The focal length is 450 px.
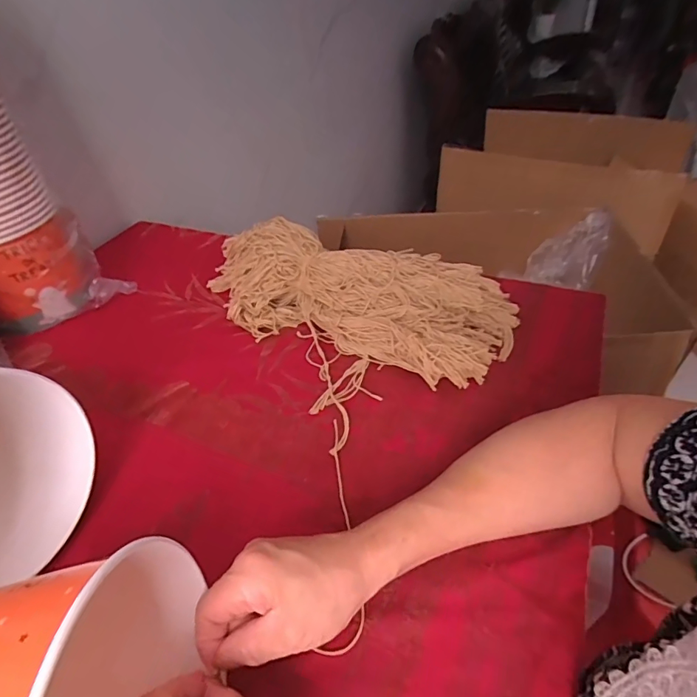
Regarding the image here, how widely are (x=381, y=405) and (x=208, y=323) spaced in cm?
27.4

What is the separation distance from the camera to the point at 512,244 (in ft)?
3.934

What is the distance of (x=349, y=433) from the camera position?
43.7 cm

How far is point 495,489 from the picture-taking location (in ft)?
1.023

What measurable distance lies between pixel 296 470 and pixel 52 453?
22.3cm

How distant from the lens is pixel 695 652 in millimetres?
222

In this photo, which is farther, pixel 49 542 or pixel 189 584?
pixel 49 542

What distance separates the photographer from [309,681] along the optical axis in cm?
28.5

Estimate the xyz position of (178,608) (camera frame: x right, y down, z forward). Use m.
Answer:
(-0.110, 0.168, 0.288)

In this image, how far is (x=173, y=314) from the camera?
24.48 inches

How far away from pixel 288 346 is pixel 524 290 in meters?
0.313

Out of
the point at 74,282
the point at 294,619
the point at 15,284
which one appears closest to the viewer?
the point at 294,619

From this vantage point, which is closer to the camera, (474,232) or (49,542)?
(49,542)

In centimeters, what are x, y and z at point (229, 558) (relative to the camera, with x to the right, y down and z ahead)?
(-9.5, 16.8, 35.7)

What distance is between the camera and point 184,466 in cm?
42.8

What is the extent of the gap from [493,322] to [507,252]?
2.634 feet

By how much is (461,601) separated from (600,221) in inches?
37.72

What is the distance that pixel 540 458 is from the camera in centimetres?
32.3

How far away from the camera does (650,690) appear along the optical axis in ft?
0.740

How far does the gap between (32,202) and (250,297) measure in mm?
287

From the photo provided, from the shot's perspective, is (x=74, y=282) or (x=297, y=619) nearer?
(x=297, y=619)

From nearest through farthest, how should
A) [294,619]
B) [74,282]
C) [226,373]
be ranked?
[294,619] → [226,373] → [74,282]

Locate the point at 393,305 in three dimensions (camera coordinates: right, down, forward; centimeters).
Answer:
(5.2, -5.1, 52.2)
